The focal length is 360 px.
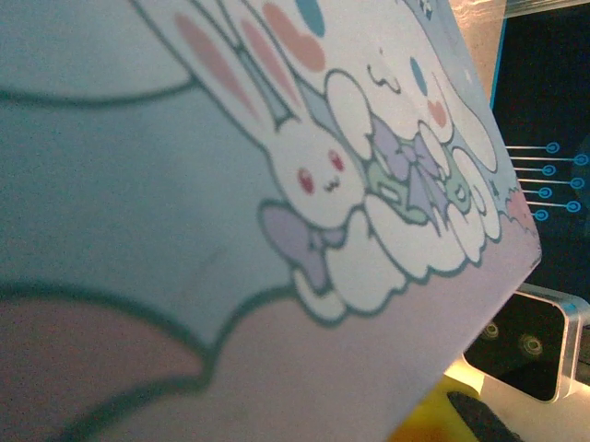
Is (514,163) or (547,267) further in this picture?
(514,163)

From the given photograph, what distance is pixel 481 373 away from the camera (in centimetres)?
16.0

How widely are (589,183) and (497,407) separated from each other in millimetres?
548

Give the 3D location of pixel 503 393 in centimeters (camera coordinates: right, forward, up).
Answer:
(8.9, 15.2, -7.4)

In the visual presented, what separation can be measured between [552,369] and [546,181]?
543 mm

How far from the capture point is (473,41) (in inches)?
18.01

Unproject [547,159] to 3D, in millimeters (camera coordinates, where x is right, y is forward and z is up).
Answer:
(409, 576, 99)

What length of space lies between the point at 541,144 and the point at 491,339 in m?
0.56

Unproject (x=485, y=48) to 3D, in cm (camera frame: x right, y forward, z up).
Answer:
(27.2, 50.7, 24.6)

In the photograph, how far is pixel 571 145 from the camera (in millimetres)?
559

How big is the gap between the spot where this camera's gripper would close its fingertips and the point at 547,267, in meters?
0.62

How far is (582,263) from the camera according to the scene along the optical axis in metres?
0.54

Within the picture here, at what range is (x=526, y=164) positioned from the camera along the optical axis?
59.2 cm

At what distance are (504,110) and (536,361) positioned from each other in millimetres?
600

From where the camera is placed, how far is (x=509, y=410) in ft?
0.49

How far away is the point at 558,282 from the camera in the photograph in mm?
553

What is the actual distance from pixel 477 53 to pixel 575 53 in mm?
226

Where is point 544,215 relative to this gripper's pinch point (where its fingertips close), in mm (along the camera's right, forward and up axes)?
(400, 478, 42)

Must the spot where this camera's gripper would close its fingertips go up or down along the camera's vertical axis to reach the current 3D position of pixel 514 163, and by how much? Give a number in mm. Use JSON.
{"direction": "up", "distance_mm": 131}

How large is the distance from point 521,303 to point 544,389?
0.03 meters

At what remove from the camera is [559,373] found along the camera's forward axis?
140 millimetres

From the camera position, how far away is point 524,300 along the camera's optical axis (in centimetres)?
14.9
